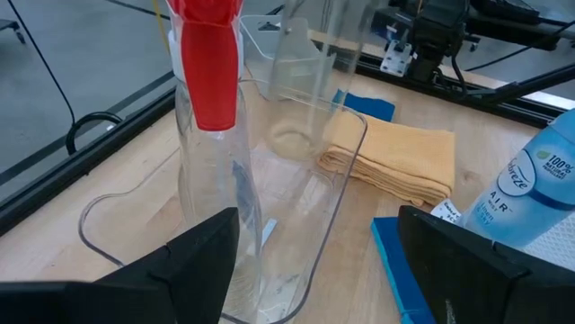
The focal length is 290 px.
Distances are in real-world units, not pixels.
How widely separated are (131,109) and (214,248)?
2009 mm

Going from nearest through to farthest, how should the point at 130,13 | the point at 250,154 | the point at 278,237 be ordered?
the point at 278,237 < the point at 250,154 < the point at 130,13

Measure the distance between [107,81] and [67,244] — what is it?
208.5 cm

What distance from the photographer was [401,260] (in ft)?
1.011

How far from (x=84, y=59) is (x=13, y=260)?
242.0 centimetres

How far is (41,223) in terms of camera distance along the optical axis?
1.010ft

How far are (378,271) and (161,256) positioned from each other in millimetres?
288

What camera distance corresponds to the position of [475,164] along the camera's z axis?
457 mm

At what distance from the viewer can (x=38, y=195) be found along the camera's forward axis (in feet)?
1.043

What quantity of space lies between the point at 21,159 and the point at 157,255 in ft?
6.200

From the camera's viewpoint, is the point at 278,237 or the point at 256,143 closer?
the point at 278,237

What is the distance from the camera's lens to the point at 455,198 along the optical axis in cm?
40.0

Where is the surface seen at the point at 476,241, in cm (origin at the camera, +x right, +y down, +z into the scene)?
(4.8, 2.0, 7.4)

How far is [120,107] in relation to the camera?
1.804m

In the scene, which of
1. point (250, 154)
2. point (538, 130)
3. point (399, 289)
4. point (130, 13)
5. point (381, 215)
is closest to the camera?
point (399, 289)

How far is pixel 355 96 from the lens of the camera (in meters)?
0.534

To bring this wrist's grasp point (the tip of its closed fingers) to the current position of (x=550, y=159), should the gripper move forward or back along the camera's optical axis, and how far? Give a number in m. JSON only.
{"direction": "forward", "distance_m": 0.111}

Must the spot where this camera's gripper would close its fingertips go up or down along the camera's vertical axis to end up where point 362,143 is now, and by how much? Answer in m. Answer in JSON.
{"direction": "up", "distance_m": 0.049}

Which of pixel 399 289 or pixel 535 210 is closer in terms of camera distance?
pixel 535 210

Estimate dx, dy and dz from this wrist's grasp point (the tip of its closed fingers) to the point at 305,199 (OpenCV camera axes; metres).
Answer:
(0.009, 0.025, 0.262)

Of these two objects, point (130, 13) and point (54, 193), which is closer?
point (54, 193)

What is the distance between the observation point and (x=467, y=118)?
55.1 cm

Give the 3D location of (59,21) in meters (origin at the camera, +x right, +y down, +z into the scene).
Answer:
(-2.022, -1.261, 2.531)

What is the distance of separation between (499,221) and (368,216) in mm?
136

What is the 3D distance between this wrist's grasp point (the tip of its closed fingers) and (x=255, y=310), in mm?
204

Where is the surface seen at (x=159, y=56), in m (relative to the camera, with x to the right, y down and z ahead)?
(-1.044, -0.869, 2.315)

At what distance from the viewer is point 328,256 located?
31.8cm
